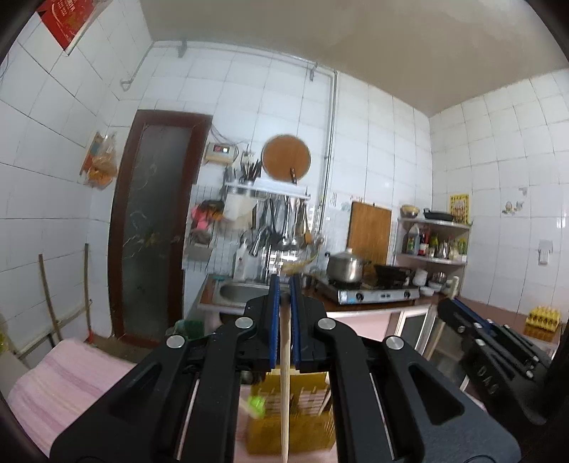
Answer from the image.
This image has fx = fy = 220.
closer to viewer the yellow slotted holder located at [305, 391] vs the spot at pixel [176, 133]: the yellow slotted holder located at [305, 391]
estimated depth of the spot at pixel [184, 259]: 5 feet
the spot at pixel [109, 274] depth value: 4 feet
d(the yellow slotted holder located at [305, 391], the spot at pixel [409, 197]): 7 feet
straight-line distance the spot at pixel [364, 136] to the spot at pixel [176, 133]: 5 feet
